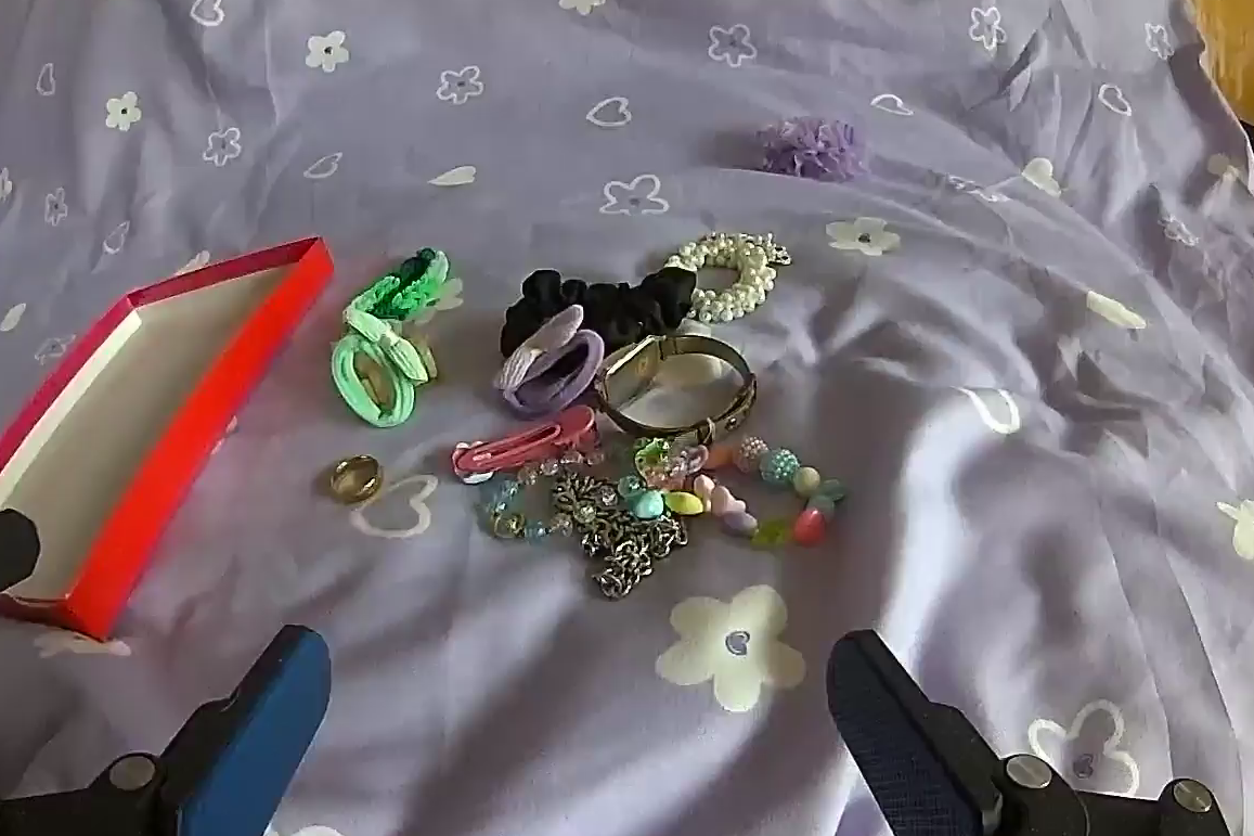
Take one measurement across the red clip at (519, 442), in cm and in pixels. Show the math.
Actual span ≈ 5.7 cm
Opposite edges: (451, 460), (592, 424)
Span in pixels = √((592 - 451)² + (460 - 424)²) = 146 px
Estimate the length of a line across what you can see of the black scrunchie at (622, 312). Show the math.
Actual span ≈ 8.3 cm
Opposite edges: (506, 313), (689, 307)
Span in pixels = √((689 - 506)² + (313 - 307)²) = 183 px
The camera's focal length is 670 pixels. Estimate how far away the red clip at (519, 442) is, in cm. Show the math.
Depth = focal length · actual span / span in pixels = 670 · 5.7 / 146 = 26.2 cm
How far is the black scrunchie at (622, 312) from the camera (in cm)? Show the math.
Depth = focal length · actual span / span in pixels = 670 · 8.3 / 183 = 30.4 cm
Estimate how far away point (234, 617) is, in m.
0.22
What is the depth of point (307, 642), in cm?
9.8
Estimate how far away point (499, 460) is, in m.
0.26
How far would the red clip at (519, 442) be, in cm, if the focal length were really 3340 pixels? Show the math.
Depth = focal length · actual span / span in pixels = 3340 · 5.7 / 146 = 130.4 cm
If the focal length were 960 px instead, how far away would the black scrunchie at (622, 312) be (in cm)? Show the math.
Depth = focal length · actual span / span in pixels = 960 · 8.3 / 183 = 43.5 cm
